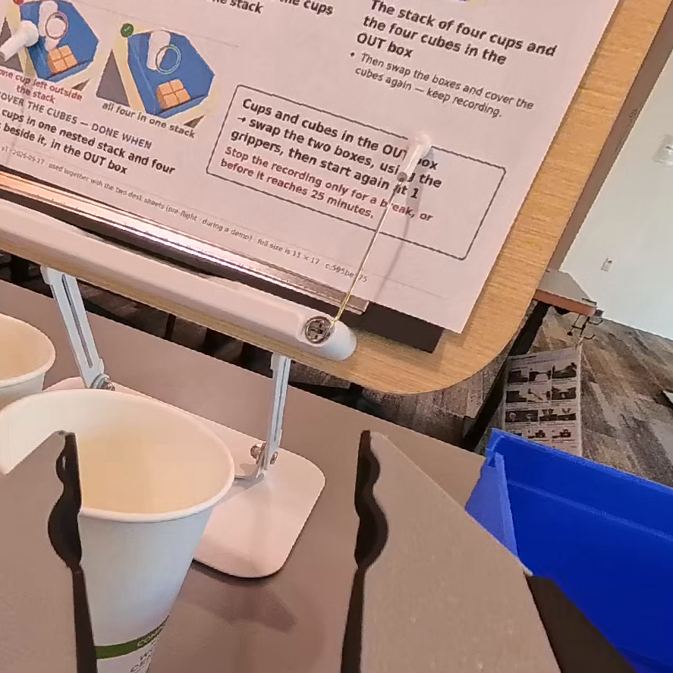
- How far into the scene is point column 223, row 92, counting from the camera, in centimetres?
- I'd say 31.6 cm.
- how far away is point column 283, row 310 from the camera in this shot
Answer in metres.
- Its depth is about 0.278 m.
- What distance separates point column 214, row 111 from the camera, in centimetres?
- The depth is 31.5 cm.
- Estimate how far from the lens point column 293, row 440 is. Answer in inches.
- 20.0 in or so.
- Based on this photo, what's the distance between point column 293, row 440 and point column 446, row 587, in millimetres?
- Roughly 430 mm in a straight line.
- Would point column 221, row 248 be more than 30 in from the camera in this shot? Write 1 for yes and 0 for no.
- 0
